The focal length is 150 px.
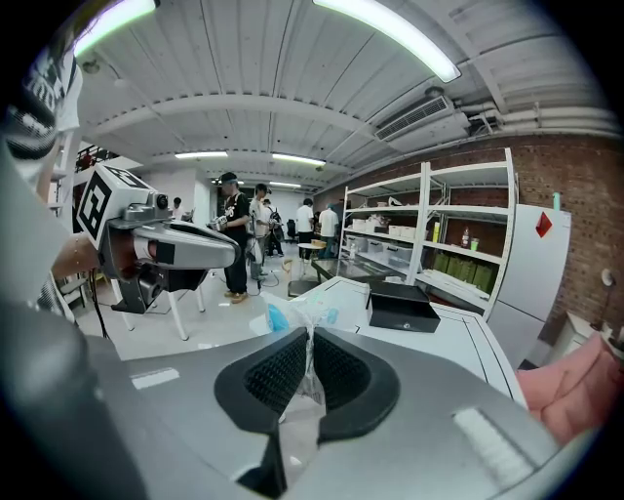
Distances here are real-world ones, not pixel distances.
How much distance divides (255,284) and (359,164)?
13.610 ft

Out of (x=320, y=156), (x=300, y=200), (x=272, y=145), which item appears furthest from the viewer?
(x=300, y=200)

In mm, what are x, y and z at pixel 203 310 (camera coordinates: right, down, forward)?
(-1331, 705, 1503)

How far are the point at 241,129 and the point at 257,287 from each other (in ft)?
10.09

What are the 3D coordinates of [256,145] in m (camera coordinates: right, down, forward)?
(-1.334, -2.583, 3.004)

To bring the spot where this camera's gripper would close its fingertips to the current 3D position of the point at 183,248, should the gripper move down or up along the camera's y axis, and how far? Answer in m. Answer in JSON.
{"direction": "up", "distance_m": 0.057}

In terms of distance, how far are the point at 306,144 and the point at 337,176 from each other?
2285 millimetres

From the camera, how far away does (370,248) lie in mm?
2488

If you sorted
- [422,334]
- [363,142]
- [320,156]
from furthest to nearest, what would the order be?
1. [320,156]
2. [363,142]
3. [422,334]

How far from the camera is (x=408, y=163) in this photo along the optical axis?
2.31m

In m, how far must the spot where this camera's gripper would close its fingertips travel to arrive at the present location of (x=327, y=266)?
1.48

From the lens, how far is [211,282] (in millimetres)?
2266

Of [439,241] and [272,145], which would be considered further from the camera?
[272,145]

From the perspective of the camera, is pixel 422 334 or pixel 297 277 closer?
pixel 422 334

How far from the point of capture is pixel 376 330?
0.42 m

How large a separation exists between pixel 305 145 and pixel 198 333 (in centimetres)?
396.1

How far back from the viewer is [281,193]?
544.9 centimetres

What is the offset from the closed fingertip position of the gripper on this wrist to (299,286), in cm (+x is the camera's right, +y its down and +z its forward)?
(-12.5, 32.0, 147.7)

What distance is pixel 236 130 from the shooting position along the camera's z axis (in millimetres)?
2278

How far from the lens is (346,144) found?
2.79 metres

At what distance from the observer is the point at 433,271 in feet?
5.11

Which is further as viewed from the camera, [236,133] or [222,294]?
[236,133]

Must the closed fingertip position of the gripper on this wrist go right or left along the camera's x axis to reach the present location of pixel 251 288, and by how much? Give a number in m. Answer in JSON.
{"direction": "left", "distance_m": 1.001}

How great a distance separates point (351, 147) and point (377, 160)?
0.78 metres

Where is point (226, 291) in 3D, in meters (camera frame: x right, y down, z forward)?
(-1.326, 0.606, 2.073)

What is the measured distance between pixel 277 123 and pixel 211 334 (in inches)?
133.20

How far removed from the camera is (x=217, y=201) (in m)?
5.96
